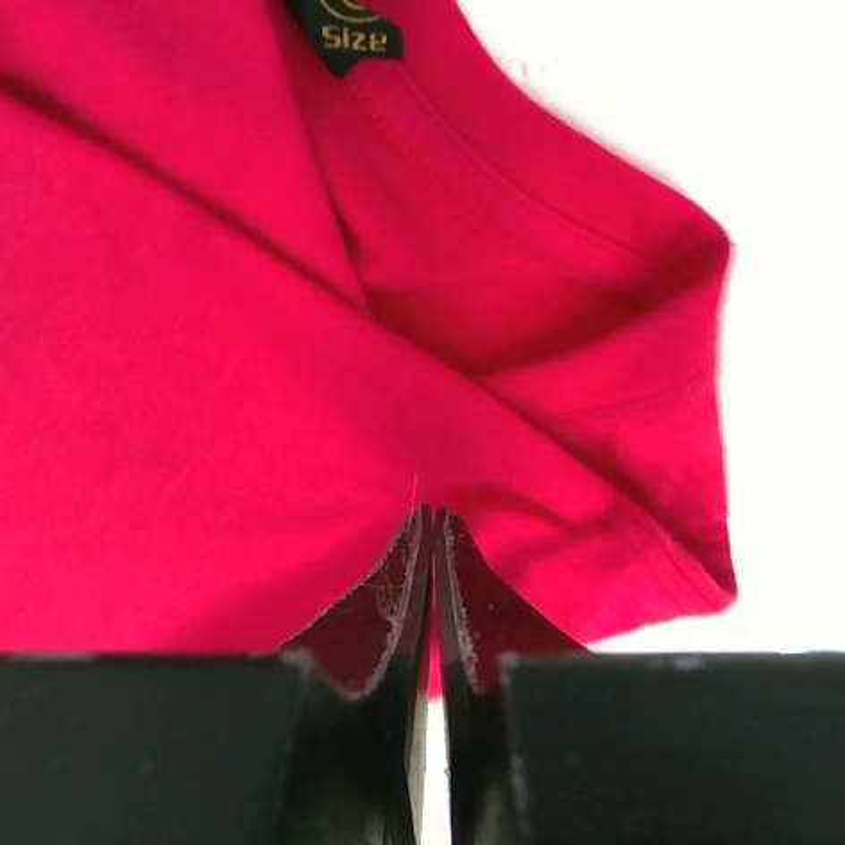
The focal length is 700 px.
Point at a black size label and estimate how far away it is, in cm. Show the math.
Location: (346, 34)
Endpoints: (307, 38), (401, 38)
Span in pixels = 401 - 307 = 94 px
True span ~ 1.7 cm
Depth = focal length * true span / span in pixels = 700 * 1.7 / 94 = 12.7 cm
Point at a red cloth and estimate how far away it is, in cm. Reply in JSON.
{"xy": [222, 303], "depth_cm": 14.2}
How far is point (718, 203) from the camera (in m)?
0.14
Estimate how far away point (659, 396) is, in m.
0.15
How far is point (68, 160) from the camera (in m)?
0.13
